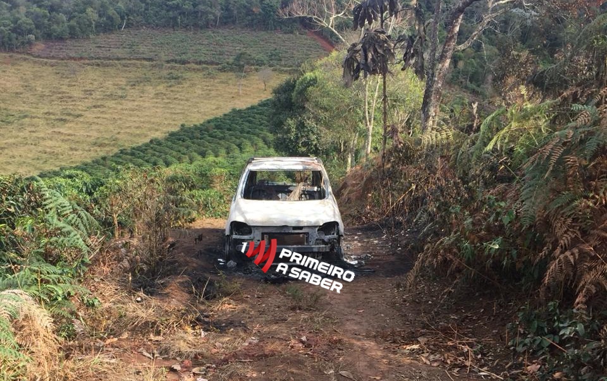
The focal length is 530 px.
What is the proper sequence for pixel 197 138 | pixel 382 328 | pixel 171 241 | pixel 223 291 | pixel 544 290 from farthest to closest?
pixel 197 138, pixel 171 241, pixel 223 291, pixel 382 328, pixel 544 290

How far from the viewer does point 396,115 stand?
24.8 m

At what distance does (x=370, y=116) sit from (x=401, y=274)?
25424mm

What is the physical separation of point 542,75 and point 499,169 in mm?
2667

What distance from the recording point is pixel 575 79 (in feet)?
22.3

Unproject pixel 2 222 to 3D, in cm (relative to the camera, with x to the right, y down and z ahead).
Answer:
(-343, 36, 606)

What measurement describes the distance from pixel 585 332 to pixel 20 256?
496 centimetres

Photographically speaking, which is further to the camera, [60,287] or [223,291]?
[223,291]

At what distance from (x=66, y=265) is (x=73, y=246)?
19 cm

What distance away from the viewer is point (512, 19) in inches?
1387

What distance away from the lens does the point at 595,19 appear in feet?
20.9

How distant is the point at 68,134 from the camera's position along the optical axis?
6034cm

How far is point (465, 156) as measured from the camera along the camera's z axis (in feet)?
22.1

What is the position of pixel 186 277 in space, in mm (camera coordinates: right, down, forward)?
(-1426, 1066, 6508)

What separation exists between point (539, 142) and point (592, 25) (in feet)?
6.31

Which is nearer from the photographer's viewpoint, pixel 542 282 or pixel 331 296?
pixel 542 282

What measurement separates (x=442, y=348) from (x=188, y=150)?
4990 cm

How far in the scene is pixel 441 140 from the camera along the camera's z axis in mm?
9359

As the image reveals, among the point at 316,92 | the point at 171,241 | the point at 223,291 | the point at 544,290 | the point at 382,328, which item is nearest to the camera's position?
the point at 544,290

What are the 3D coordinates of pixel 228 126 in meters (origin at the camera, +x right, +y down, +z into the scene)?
(-8.54, -7.35, 60.69)

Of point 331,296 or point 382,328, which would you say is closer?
point 382,328

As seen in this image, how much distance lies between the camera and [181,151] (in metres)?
52.1

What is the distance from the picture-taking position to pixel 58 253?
5.27 metres
